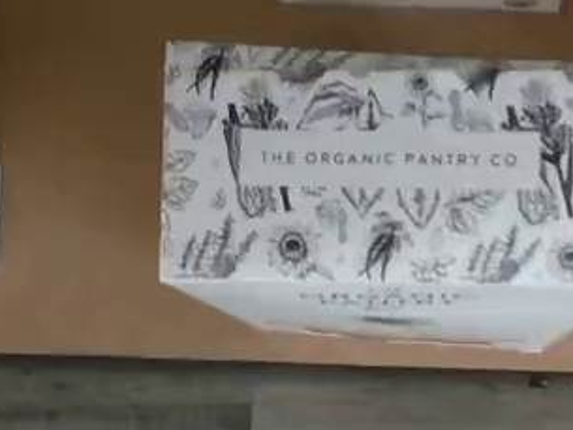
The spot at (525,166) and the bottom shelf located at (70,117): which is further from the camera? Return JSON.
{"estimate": "bottom shelf located at (70,117)"}
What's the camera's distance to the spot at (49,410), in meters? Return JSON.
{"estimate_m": 0.554}
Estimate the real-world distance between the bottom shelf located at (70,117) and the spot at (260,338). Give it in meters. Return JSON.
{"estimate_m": 0.127}
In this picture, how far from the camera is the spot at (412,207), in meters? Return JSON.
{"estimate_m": 0.287}
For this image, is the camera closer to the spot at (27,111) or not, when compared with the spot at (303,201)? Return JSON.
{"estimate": false}
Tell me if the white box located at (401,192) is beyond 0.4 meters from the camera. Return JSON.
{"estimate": false}
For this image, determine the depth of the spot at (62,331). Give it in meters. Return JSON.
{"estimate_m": 0.485}
